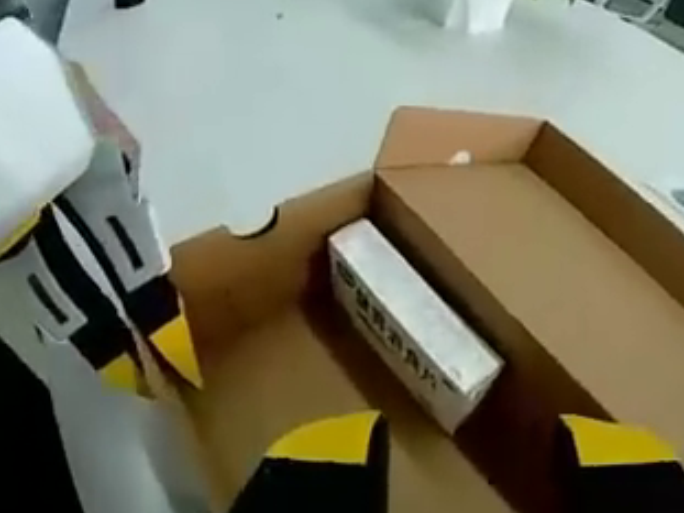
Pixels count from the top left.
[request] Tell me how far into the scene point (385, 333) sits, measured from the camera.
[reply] 0.246m.
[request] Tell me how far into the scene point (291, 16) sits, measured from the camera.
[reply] 0.673m.
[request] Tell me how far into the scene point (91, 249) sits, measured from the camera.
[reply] 0.181m.
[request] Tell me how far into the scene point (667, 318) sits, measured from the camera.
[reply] 0.235m.
